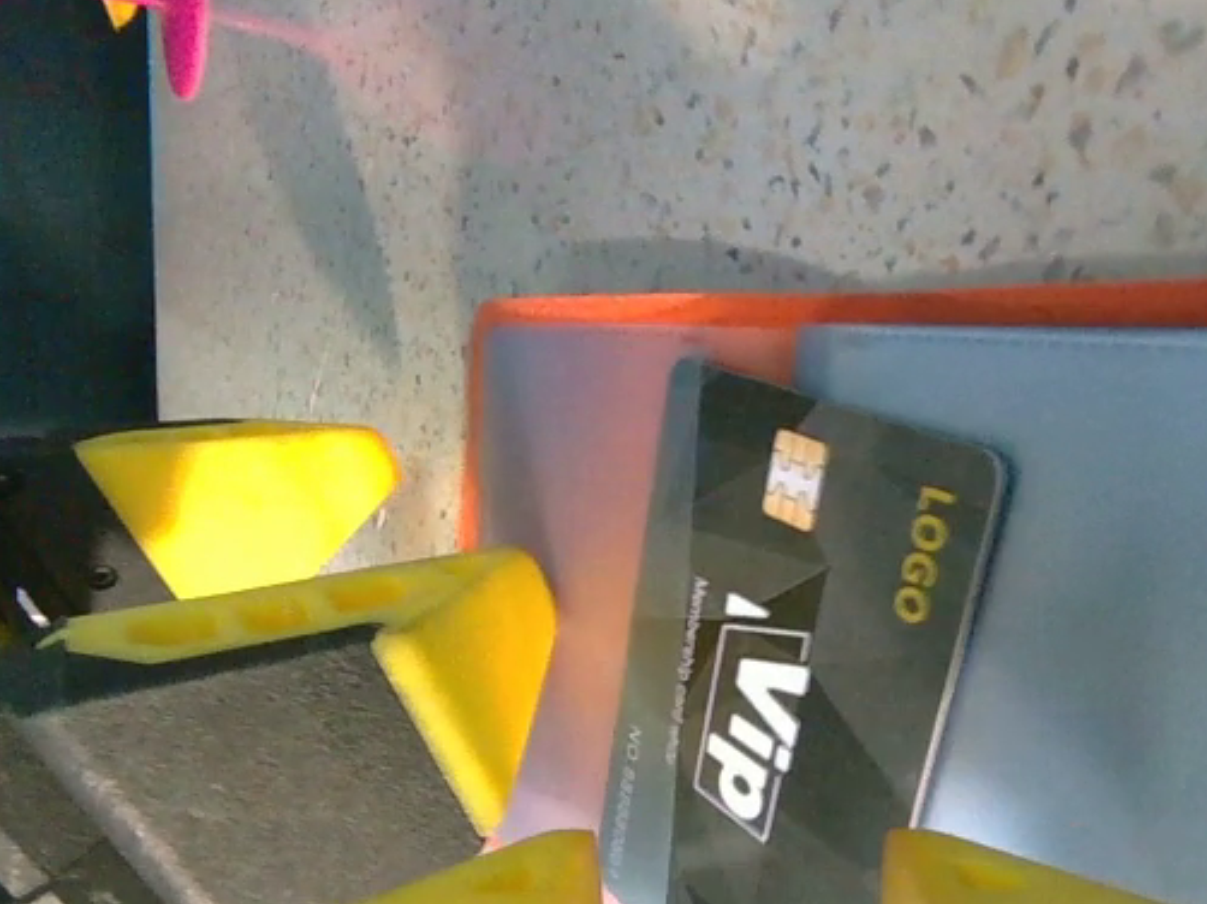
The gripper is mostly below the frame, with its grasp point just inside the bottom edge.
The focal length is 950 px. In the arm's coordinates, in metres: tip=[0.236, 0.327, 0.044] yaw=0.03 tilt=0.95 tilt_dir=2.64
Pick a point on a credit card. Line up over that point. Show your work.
Credit card: at (816, 537)
Spot straight below the gripper: (897, 824)
Error right in the image ~ -0.011 m
Error up in the image ~ 0.032 m
Image right, in the arm's axes = (cos(yaw), sin(yaw)) = (cos(0.03), sin(0.03)) = (1.000, 0.030)
Image up, in the arm's axes = (-sin(yaw), cos(yaw)) = (-0.030, 1.000)
Move = error right * image right + error up * image up = -0.011 * (1.000, 0.030) + 0.032 * (-0.030, 1.000) = (-0.012, 0.032) m
New position = tip + move = (0.236, 0.327) + (-0.012, 0.032) = (0.224, 0.359) m
Length of the move = sqrt((-0.012)**2 + 0.032**2) = 0.034 m
Lined up to begin with (within 0.02 m)? 0.034 >= 0.02, so no
